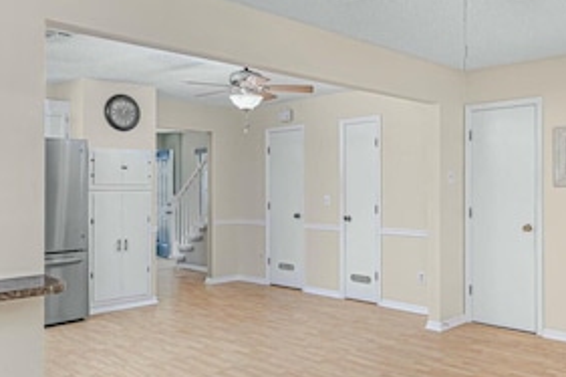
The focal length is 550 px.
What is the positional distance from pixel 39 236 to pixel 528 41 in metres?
3.73

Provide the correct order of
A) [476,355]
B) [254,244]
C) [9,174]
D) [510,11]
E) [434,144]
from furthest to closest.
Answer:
[254,244]
[434,144]
[476,355]
[510,11]
[9,174]

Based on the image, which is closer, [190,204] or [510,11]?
[510,11]

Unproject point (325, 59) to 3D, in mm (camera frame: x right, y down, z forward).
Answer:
(326, -948, 3958)

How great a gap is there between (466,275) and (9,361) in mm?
4188

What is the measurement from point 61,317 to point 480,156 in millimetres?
4438

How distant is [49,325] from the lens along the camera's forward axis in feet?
18.2

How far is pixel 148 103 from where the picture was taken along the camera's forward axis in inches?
255

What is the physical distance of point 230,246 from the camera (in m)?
8.04

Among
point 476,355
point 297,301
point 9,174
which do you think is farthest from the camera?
point 297,301

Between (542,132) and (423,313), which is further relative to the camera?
(423,313)

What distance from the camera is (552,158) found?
4.74m

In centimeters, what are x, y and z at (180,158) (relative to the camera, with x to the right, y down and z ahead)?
(-194, -60, 1076)

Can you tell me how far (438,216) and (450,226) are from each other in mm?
207

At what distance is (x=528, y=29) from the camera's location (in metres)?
3.86

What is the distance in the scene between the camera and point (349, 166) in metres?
6.71

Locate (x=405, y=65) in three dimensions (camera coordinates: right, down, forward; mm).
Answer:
(1096, -1082, 4693)

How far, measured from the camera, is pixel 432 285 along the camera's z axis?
17.2 feet

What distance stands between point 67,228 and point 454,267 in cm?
388

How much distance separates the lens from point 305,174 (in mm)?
7278

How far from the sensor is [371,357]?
4.39m

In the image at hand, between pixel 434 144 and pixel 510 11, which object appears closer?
pixel 510 11

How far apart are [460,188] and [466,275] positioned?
88 centimetres
